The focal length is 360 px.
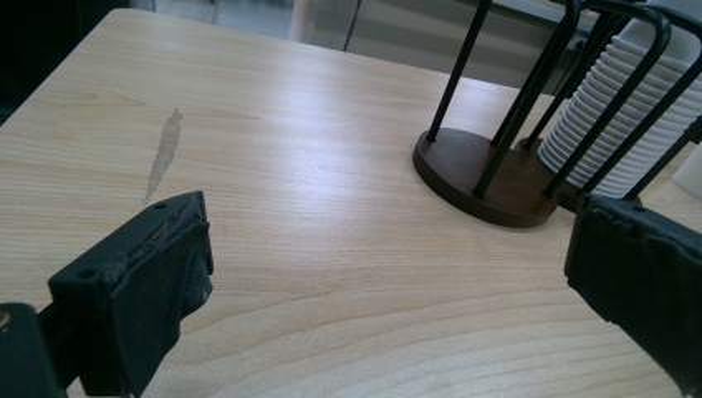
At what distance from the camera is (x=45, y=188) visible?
0.155m

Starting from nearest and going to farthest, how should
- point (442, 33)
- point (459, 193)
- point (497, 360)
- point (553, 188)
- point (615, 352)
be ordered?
1. point (497, 360)
2. point (615, 352)
3. point (459, 193)
4. point (553, 188)
5. point (442, 33)

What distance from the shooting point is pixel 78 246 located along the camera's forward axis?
0.138m

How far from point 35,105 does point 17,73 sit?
4.151ft

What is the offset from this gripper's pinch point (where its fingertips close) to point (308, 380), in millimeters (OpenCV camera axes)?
(-24, 54, 9)

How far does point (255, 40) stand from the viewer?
1.248ft

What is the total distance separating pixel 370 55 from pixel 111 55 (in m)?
1.403

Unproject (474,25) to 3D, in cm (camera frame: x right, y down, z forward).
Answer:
(7.8, -10.9, 22.5)

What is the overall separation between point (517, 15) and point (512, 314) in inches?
70.17

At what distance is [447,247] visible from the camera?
0.197 meters

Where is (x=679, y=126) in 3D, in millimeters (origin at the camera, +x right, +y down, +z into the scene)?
(225, -50, 244)

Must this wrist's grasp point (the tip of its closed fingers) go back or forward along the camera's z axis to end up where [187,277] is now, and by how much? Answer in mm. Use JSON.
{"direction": "back", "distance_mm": 36}

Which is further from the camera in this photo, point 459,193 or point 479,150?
point 479,150

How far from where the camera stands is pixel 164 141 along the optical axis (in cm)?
20.3

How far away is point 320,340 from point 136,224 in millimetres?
86

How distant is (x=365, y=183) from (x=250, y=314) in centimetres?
11.4

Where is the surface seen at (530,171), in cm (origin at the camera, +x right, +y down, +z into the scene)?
(13.9, -2.1, 27.8)

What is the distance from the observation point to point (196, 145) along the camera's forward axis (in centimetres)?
20.9

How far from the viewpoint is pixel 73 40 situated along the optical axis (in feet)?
3.463

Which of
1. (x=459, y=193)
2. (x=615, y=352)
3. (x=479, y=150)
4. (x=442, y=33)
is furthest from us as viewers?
(x=442, y=33)

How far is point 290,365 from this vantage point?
0.124m

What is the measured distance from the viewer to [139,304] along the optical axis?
62 millimetres

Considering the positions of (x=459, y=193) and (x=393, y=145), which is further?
(x=393, y=145)

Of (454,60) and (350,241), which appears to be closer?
(350,241)

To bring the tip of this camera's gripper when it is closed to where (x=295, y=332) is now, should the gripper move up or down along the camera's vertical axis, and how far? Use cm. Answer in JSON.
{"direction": "down", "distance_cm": 4.2}

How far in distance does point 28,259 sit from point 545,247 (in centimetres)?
25.6

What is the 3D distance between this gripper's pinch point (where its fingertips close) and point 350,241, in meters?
0.069
